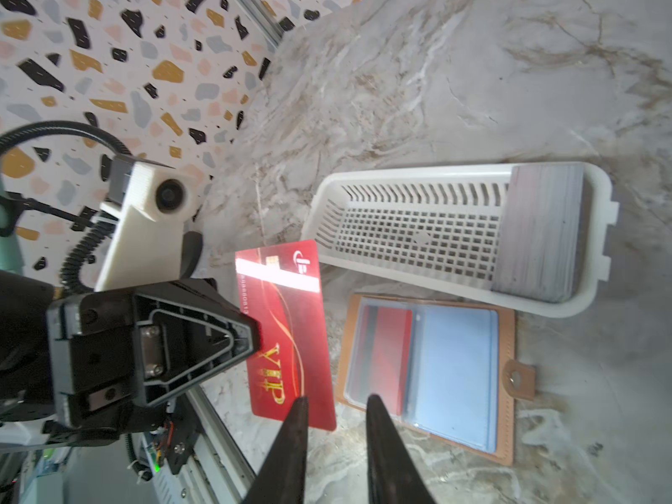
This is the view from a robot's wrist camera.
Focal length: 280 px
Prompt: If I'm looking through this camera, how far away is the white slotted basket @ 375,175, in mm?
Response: About 314 millimeters.

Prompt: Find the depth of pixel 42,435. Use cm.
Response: About 31.7 centimeters.

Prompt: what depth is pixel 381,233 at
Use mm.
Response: About 325 millimeters.

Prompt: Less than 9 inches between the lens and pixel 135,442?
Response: No.

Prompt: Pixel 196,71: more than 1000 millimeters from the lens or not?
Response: No.

